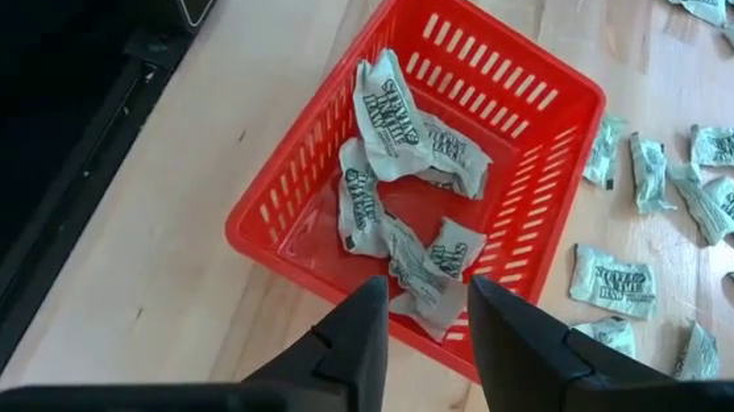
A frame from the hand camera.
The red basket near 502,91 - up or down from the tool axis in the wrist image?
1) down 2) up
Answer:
2
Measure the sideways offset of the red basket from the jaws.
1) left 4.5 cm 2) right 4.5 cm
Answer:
2
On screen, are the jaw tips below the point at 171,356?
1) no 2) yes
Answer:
1
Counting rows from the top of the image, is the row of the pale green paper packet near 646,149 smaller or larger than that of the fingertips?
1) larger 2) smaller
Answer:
2
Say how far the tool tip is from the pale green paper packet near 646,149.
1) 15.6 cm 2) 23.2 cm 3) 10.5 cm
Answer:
2
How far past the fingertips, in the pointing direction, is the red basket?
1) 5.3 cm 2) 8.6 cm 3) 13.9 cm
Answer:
3
